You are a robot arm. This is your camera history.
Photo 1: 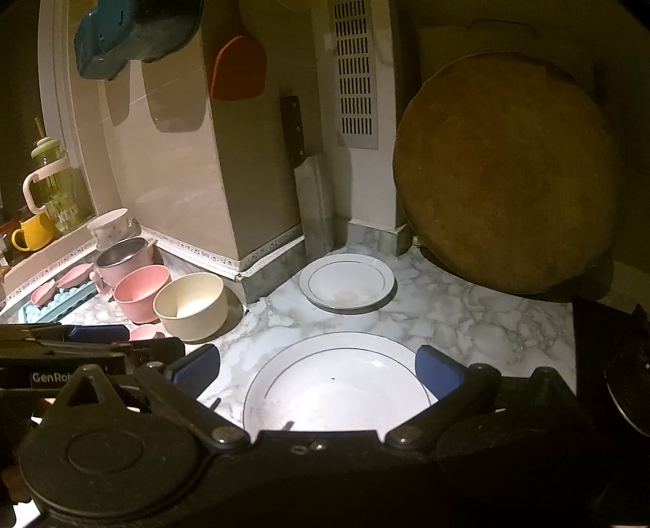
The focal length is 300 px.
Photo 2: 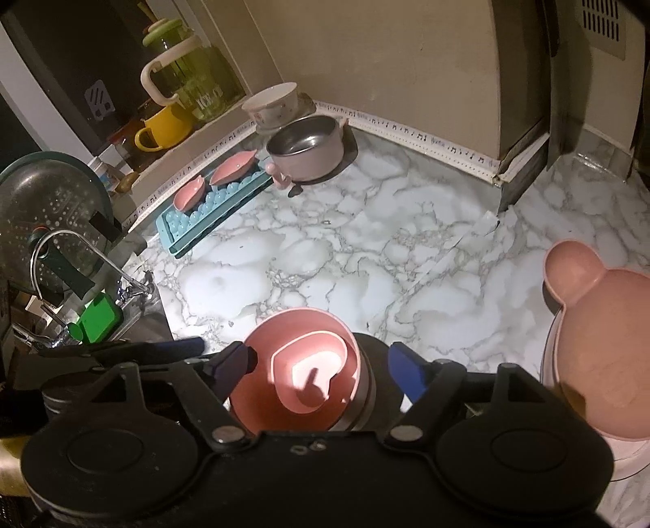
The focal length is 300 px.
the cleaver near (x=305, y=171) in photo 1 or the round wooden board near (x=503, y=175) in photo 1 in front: the round wooden board
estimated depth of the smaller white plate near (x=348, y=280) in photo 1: 20.1 inches
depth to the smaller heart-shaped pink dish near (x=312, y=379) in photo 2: 10.0 inches
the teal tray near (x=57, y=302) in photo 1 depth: 18.7 inches
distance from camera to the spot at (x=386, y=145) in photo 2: 16.9 inches
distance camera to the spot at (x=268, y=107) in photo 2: 18.4 inches
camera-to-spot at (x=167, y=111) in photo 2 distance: 18.4 inches
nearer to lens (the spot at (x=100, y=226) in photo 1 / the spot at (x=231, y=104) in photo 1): the spot at (x=231, y=104) in photo 1
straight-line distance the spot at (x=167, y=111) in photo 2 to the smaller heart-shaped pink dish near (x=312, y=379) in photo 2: 21.2 inches
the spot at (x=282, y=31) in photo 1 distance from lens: 14.1 inches
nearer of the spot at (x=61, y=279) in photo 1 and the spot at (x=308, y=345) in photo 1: the spot at (x=308, y=345) in photo 1
